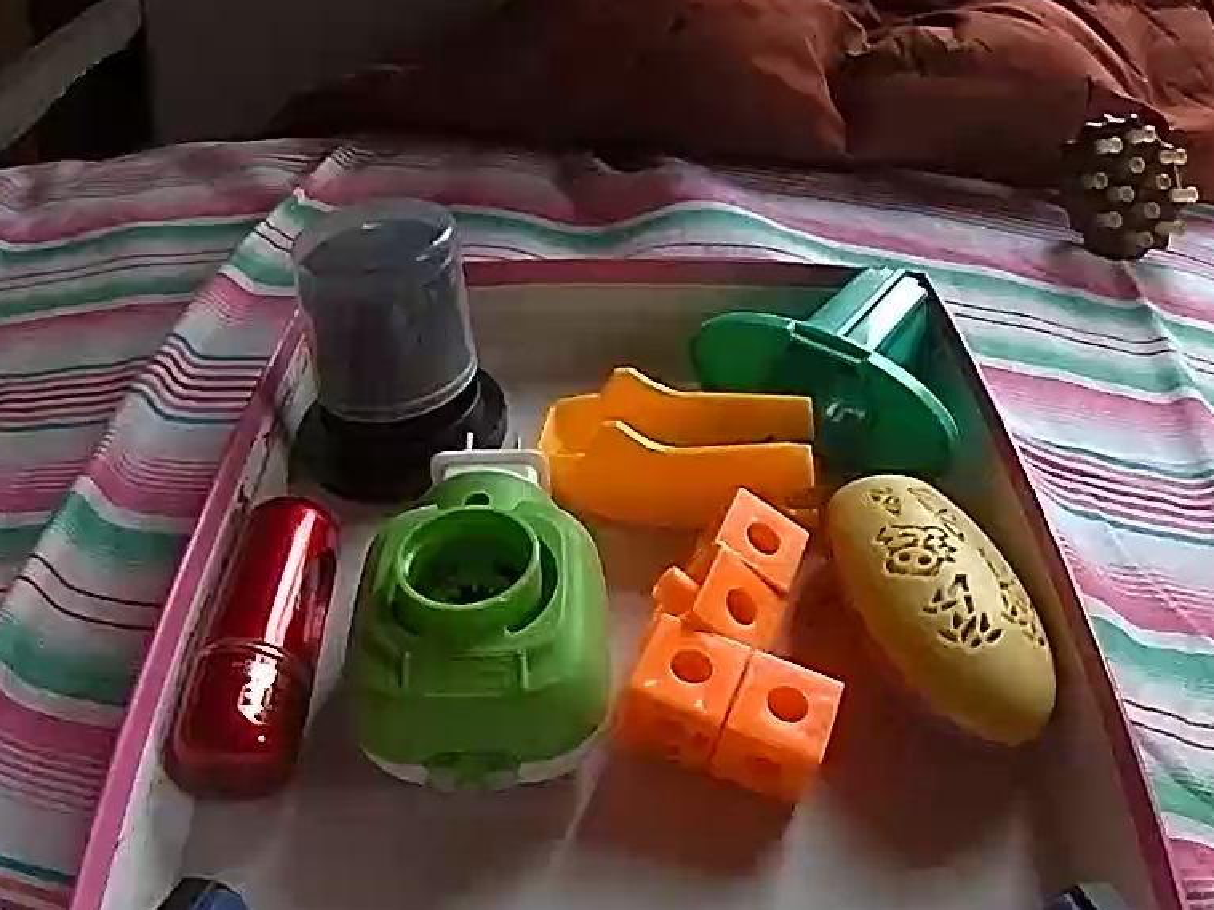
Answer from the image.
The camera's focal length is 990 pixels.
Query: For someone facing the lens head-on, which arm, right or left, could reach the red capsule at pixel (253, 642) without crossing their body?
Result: Right.
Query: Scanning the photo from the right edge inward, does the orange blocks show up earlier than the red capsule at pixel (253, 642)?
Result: Yes.
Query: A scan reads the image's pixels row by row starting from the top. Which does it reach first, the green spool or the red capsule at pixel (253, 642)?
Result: The green spool.
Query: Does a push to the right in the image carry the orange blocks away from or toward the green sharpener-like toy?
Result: Away from.
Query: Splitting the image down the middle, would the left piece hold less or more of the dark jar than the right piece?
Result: More.
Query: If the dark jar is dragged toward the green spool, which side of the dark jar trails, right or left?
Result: Left.
